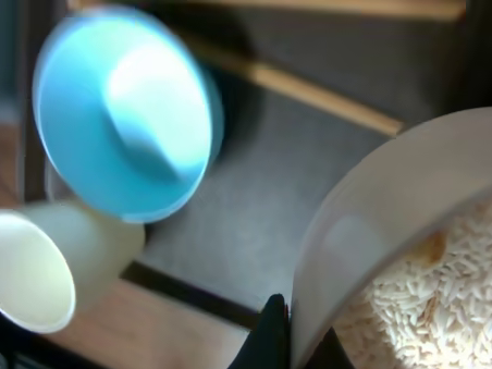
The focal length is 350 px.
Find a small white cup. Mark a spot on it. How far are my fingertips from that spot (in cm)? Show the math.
Where the fingertips would meet: at (287, 324), depth ≈ 9.5 cm
Small white cup: at (24, 271), depth ≈ 22.6 cm
Ahead = object depth - fingertip depth = 22.6 - 9.5 = 13.1 cm
Right of the fingertips ≈ -17.1 cm
Down from the fingertips ≈ 1.5 cm
Straight-line distance = sqrt(ahead^2 + right^2 + down^2) = sqrt(13.1^2 + (-17.1)^2 + 1.5^2) = 21.6 cm
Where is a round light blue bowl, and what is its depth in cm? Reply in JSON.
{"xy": [111, 52], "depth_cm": 21.8}
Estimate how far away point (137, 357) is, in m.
0.325
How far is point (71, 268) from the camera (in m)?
0.200
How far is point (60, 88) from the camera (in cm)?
22.1
